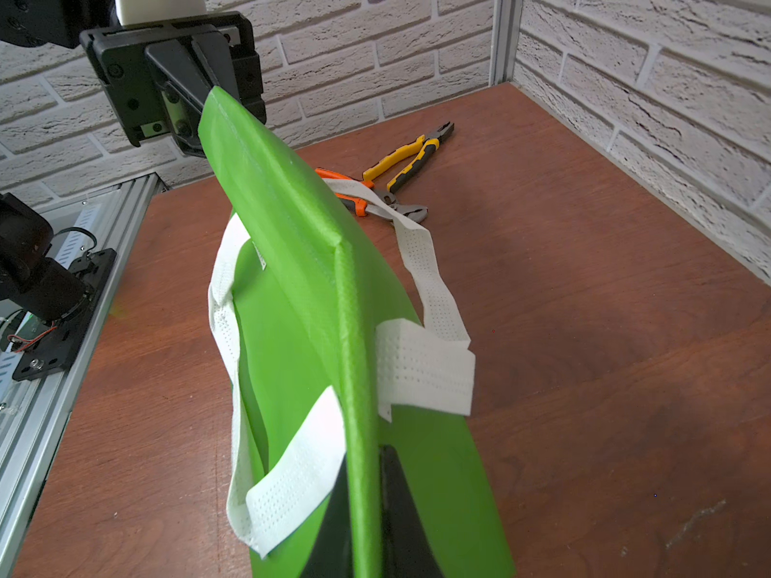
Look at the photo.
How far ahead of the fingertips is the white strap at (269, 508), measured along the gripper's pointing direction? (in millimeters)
41 mm
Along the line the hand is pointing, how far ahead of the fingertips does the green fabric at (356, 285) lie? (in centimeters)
1.7 cm
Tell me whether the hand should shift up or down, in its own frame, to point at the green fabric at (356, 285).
Up
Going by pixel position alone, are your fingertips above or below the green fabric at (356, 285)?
Below
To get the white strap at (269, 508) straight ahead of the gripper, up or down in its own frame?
Down
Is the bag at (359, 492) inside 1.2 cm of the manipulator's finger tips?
Nope
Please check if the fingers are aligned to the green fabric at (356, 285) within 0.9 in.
Nope
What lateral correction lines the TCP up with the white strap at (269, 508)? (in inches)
2.1 in left
